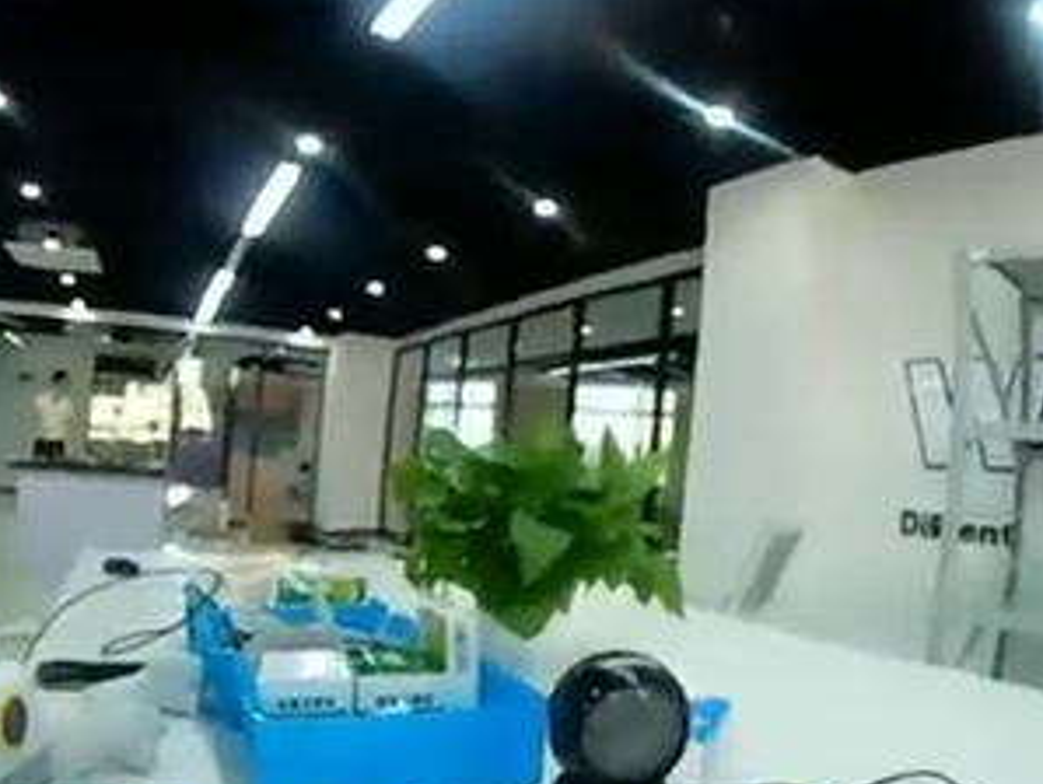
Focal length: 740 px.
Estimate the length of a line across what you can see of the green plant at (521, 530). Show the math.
Physical size: about 27.8 cm
Opposite edges: (411, 543), (647, 517)
Apparent size = sqrt((647 - 411)^2 + (543 - 517)^2) = 237 px
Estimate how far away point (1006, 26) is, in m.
2.092
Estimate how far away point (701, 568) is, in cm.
347.6
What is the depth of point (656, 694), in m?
0.443
